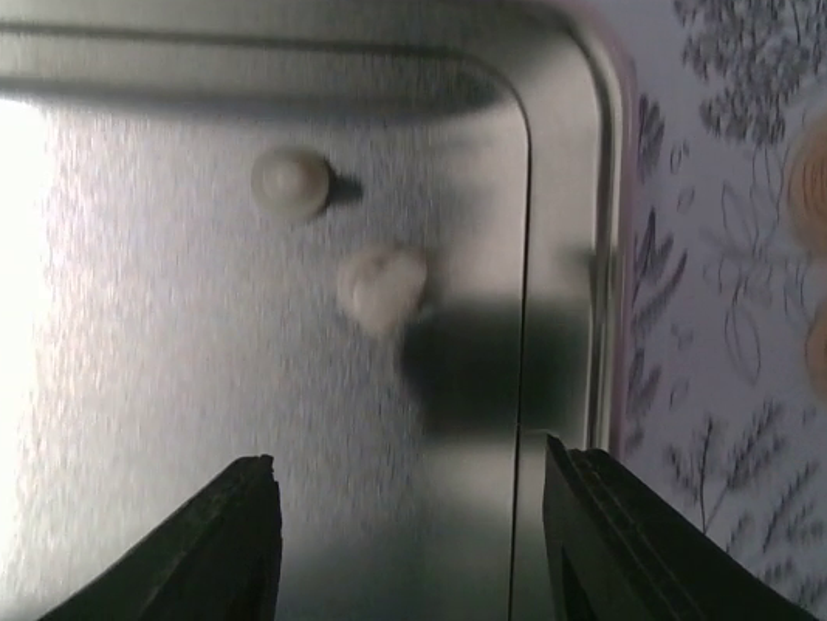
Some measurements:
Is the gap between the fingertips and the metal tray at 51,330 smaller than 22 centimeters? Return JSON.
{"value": true}
